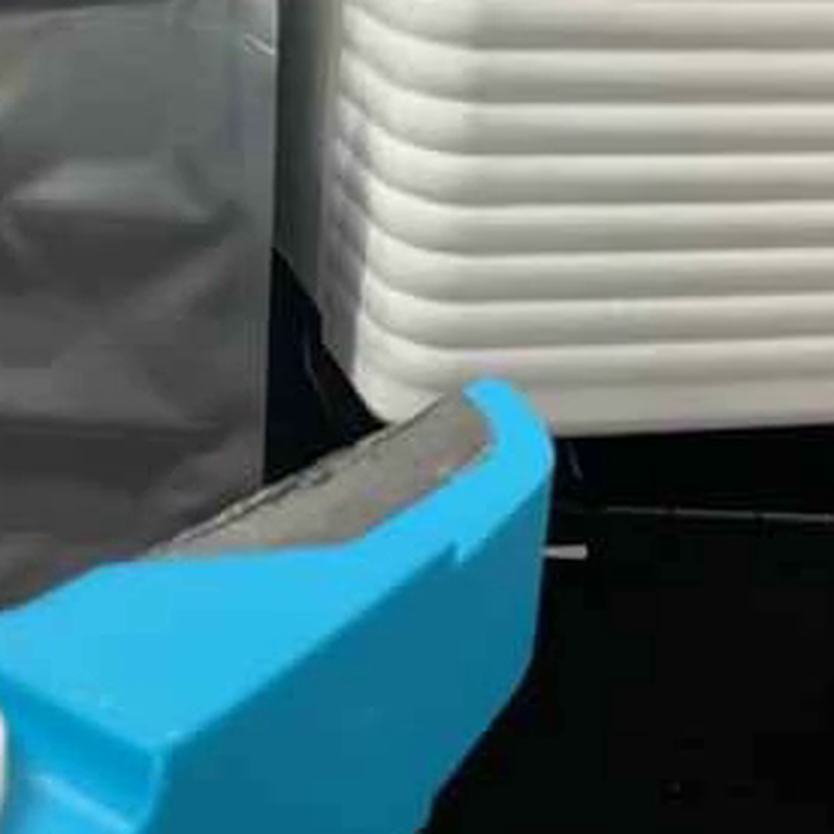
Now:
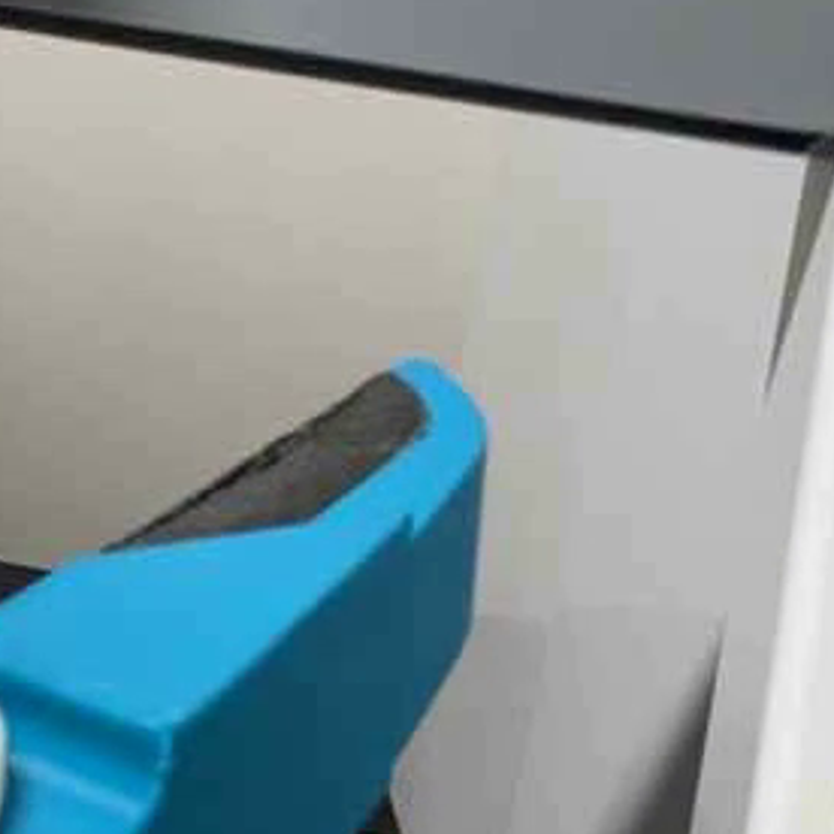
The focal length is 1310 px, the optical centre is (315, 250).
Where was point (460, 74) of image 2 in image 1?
out of view
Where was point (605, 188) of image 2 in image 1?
out of view
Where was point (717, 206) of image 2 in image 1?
out of view
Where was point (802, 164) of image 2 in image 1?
out of view
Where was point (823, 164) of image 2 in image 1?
out of view
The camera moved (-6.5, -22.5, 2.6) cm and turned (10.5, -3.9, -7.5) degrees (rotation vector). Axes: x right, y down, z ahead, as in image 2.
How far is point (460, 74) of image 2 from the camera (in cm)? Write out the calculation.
Match in image 1: out of view, so can't triangulate
Depth by eye ≈ 18.4 cm
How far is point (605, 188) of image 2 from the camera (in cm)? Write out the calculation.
Match in image 1: out of view, so can't triangulate
Depth by eye ≈ 37.0 cm
